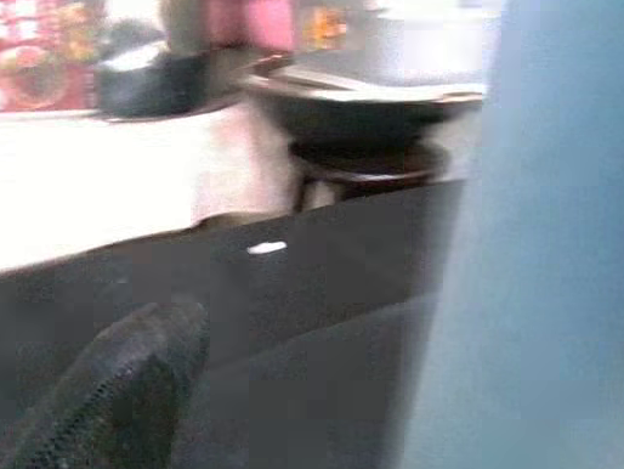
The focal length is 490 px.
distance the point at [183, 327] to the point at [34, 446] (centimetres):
3
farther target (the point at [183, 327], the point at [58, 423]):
point at [183, 327]
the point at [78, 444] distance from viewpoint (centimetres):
6
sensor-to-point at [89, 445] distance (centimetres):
6
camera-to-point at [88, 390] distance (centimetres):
7
